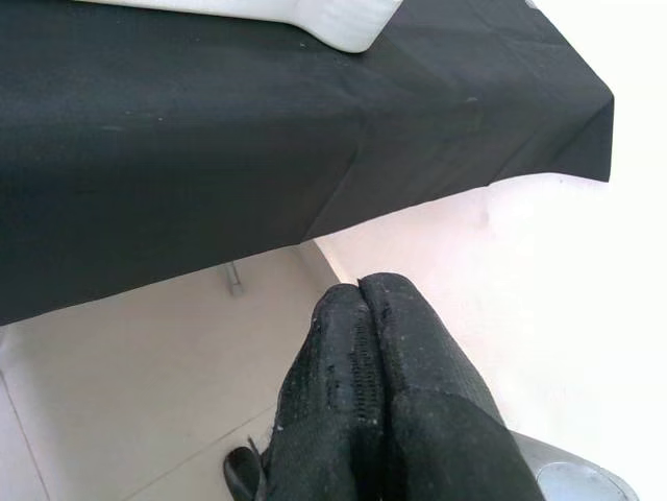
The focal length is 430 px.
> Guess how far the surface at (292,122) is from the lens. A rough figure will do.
~24 centimeters.
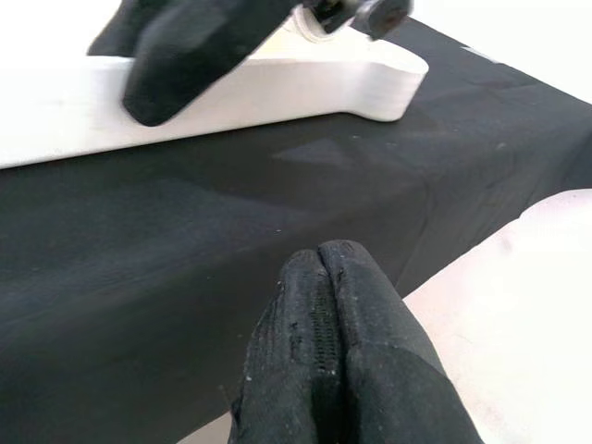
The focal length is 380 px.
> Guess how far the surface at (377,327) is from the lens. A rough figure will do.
~6 centimeters.
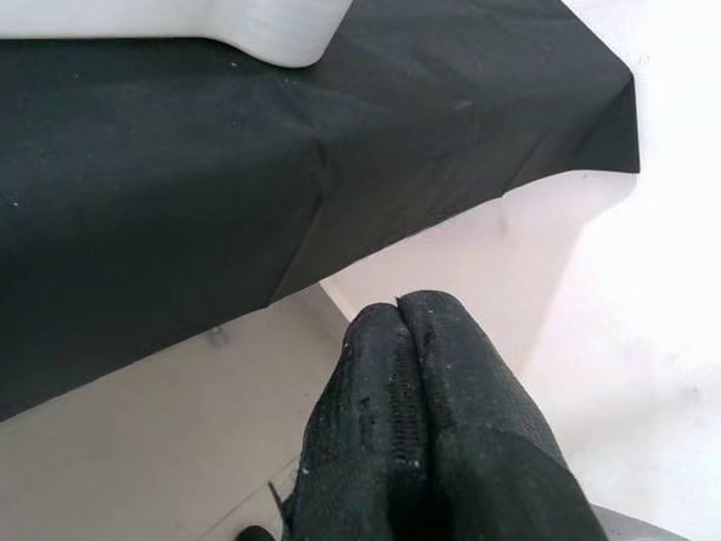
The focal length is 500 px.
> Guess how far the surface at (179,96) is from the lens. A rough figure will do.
~21 centimeters.
